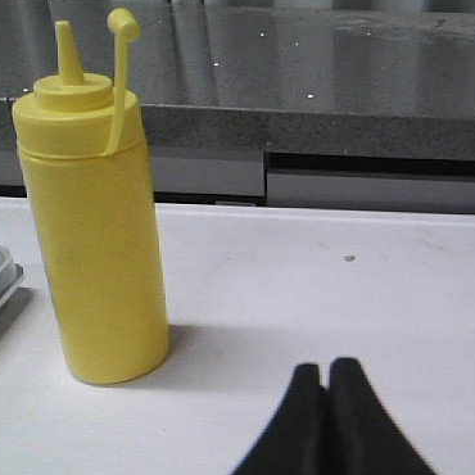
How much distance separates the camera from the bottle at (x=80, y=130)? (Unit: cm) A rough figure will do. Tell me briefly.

The bottle at (x=80, y=130) sits about 30cm away.

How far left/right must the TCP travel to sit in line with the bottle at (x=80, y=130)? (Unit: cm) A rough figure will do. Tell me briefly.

Looks like 12cm left.

